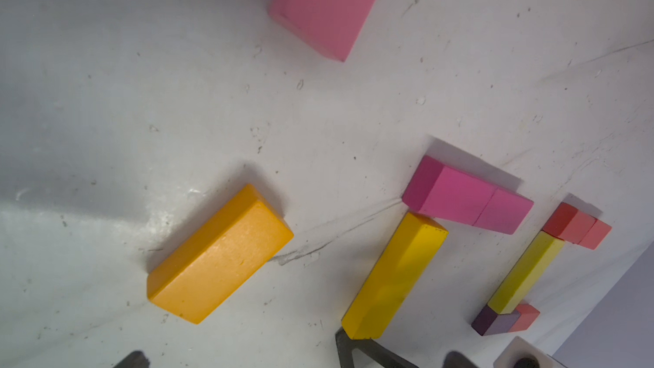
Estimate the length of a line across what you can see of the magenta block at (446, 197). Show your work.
Physical span ≈ 2.8 cm
Opposite edges: (438, 218), (458, 170)
Span in pixels = sqrt((458 - 438)^2 + (218 - 170)^2) = 52 px
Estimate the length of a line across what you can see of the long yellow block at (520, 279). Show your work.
Physical span ≈ 8.9 cm
Opposite edges: (495, 312), (553, 237)
Span in pixels = sqrt((553 - 495)^2 + (312 - 237)^2) = 95 px
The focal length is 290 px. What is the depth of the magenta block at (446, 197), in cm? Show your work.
Depth = focal length * physical span / span in pixels = 290 * 2.8 / 52 = 15.6 cm
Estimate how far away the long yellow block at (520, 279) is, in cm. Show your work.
Depth = focal length * physical span / span in pixels = 290 * 8.9 / 95 = 27.2 cm
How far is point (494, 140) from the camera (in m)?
0.19
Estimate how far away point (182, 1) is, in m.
0.09
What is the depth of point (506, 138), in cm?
19.0
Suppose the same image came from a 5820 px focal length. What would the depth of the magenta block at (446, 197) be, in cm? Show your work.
Depth = focal length * physical span / span in pixels = 5820 * 2.8 / 52 = 313.4 cm
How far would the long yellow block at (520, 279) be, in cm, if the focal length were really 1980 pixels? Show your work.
Depth = focal length * physical span / span in pixels = 1980 * 8.9 / 95 = 185.5 cm
